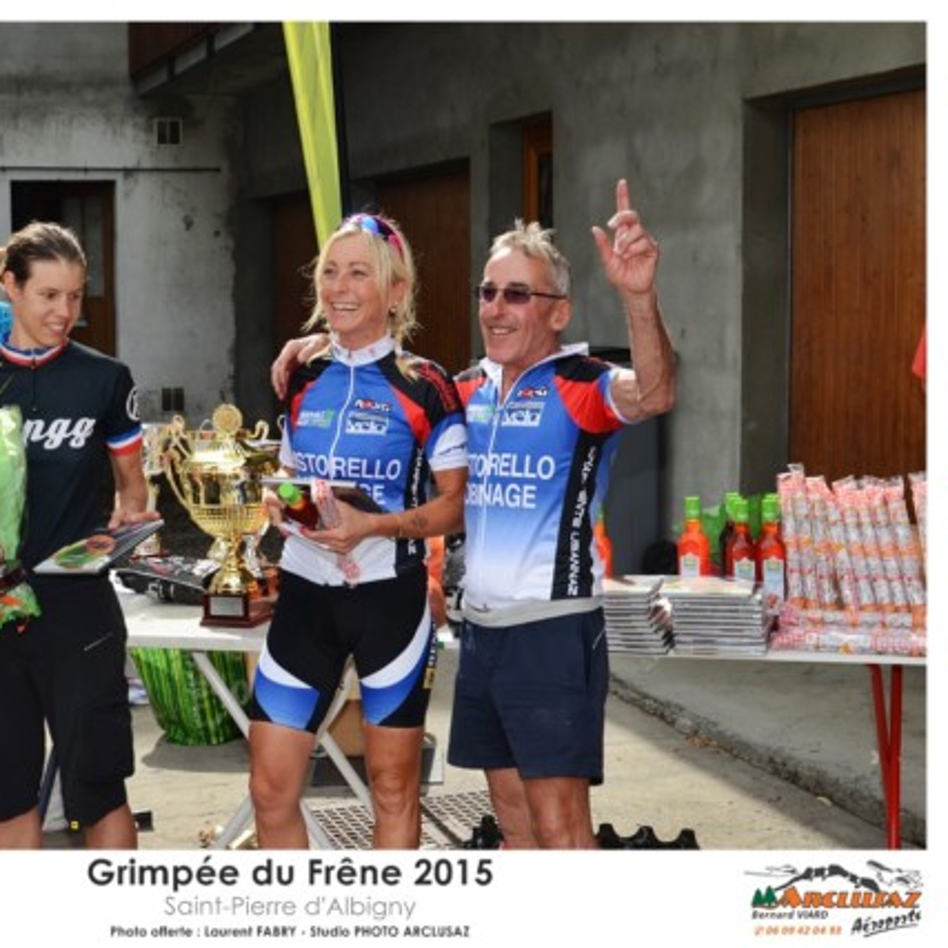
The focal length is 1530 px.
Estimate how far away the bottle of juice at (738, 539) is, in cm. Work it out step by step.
Opposite edges: (737, 493), (741, 582)
Real size ≈ 26.7 cm
Size in pixels = sqrt((741 - 737)^2 + (582 - 493)^2) = 89 px
Depth = focal length * real size / size in pixels = 1530 * 26.7 / 89 = 459.0 cm
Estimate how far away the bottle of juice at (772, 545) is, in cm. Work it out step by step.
Opposite edges: (769, 493), (773, 608)
Real size ≈ 33.9 cm
Size in pixels = sqrt((773 - 769)^2 + (608 - 493)^2) = 115 px
Depth = focal length * real size / size in pixels = 1530 * 33.9 / 115 = 451.0 cm
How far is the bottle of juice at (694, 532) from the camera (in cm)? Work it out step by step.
Opposite edges: (692, 496), (696, 577)
Real size ≈ 24.5 cm
Size in pixels = sqrt((696 - 692)^2 + (577 - 496)^2) = 81 px
Depth = focal length * real size / size in pixels = 1530 * 24.5 / 81 = 462.8 cm
